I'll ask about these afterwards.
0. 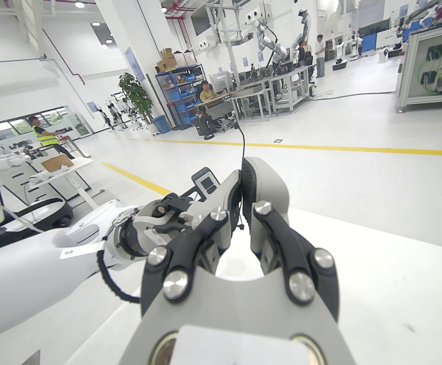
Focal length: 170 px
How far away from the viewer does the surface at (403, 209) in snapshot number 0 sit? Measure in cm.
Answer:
roughly 104 cm
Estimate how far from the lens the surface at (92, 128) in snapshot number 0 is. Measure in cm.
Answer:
roughly 663 cm
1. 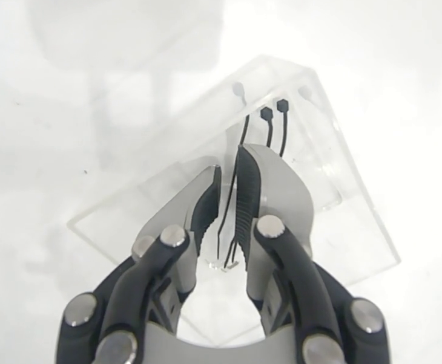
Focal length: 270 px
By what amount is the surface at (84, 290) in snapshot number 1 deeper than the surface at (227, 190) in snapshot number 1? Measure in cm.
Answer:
roughly 3 cm
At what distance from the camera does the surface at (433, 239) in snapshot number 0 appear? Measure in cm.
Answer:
roughly 85 cm
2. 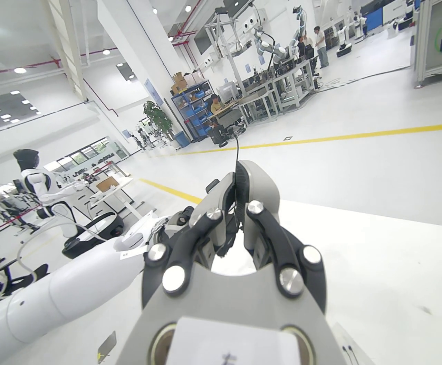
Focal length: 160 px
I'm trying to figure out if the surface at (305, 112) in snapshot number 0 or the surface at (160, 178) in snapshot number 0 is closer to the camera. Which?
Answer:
the surface at (160, 178) in snapshot number 0
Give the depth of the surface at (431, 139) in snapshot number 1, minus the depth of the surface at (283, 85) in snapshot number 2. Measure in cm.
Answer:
-348 cm
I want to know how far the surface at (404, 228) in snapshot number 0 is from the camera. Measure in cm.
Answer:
roughly 95 cm
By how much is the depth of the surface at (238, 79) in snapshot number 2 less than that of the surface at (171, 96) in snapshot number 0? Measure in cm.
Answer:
82 cm
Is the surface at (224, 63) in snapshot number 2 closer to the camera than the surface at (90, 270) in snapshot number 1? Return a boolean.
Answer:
false
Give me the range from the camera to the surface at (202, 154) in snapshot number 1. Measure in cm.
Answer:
roughly 13 cm
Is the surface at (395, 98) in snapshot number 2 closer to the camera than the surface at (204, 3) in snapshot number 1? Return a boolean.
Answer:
false
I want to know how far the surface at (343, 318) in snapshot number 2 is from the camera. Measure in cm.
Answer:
roughly 28 cm
